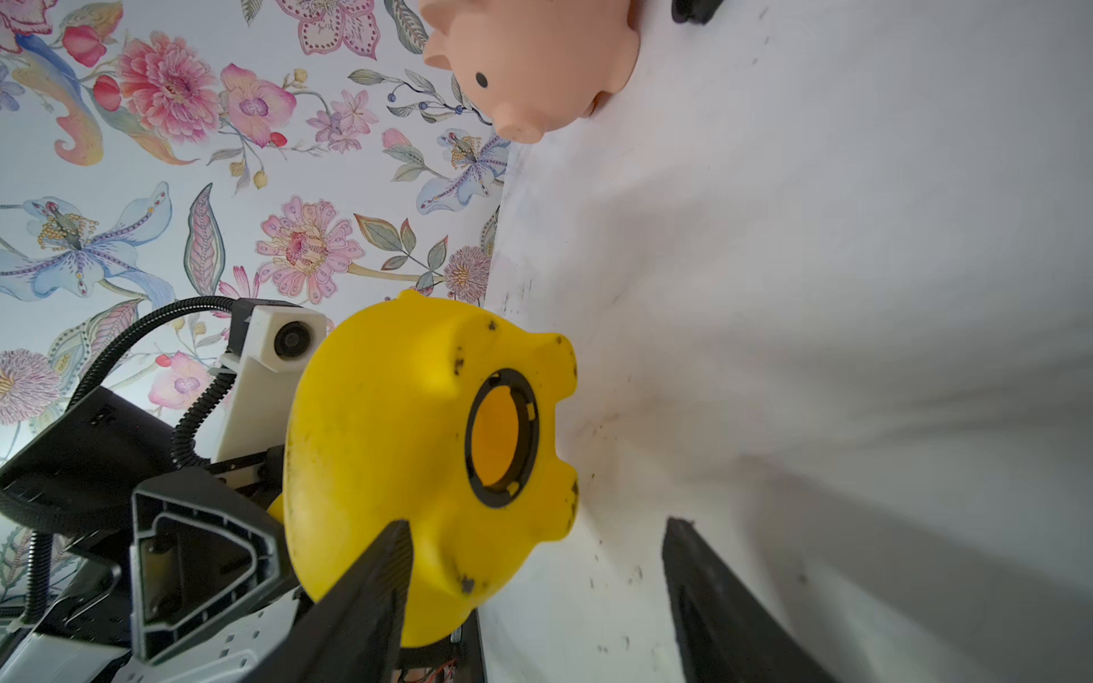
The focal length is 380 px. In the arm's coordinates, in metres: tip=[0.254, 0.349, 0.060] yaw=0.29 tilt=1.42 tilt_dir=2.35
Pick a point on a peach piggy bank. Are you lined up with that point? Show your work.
Peach piggy bank: at (533, 55)
Where the gripper would land, going straight down: (701, 554)
Offset right in the image ≈ 0.023 m, after correcting for the viewing angle (in raw pixels, the point is left of the landing spot)
Offset up in the image ≈ 0.192 m
Image right, in the arm's axes = (cos(yaw), sin(yaw)) = (cos(0.29), sin(0.29)) = (0.958, 0.286)
Image up, in the arm's axes = (-sin(yaw), cos(yaw)) = (-0.286, 0.958)
Move = offset right × image right + offset up × image up = 0.023 × (0.958, 0.286) + 0.192 × (-0.286, 0.958) = (-0.033, 0.191) m
Target = tip + move = (0.254, 0.349) + (-0.033, 0.191) = (0.221, 0.540) m
Length of the move = √((-0.033)² + 0.191²) = 0.194 m
Lined up (within 0.02 m)? 0.194 ≥ 0.02, so no
